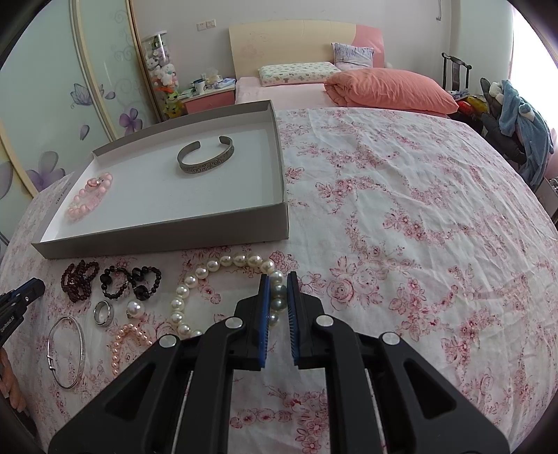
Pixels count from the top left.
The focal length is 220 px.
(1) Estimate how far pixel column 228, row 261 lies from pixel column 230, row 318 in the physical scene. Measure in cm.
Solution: 6.4 cm
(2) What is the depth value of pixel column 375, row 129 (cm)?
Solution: 25.0 cm
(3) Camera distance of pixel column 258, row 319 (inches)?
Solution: 3.2 in
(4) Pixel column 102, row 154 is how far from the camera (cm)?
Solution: 26.3 cm
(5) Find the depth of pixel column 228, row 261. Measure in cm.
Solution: 13.9 cm
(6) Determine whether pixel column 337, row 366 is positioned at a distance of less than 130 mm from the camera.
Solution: yes
